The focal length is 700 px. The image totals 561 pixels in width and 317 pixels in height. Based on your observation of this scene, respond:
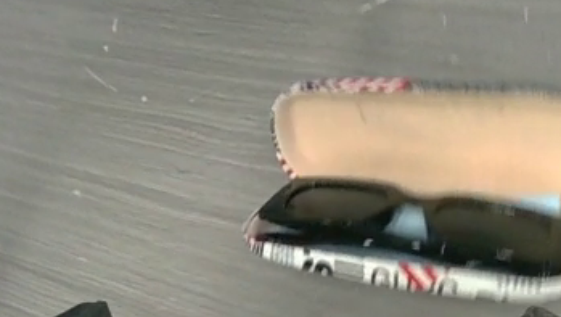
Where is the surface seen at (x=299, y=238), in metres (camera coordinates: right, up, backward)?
(0.009, -0.038, -0.319)

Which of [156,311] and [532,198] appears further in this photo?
[156,311]

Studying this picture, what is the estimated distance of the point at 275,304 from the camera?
365 mm

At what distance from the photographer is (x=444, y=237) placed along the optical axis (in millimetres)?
304

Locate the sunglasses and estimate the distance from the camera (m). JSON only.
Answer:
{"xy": [491, 232], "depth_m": 0.300}

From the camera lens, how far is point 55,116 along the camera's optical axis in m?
0.483

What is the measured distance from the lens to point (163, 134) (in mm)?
438

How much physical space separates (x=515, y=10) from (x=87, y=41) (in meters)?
0.284

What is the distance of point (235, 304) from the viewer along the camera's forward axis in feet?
1.228

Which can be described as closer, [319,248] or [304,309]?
[319,248]

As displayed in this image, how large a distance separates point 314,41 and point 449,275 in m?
0.183

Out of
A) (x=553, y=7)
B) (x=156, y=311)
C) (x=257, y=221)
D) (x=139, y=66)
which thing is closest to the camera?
(x=257, y=221)

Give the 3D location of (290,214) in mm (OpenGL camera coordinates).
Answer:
(5, -28, -335)

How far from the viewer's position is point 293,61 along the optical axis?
0.418 m

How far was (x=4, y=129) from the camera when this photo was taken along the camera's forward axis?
1.638 ft

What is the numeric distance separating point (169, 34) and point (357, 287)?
0.216 meters

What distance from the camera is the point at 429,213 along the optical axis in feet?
1.045
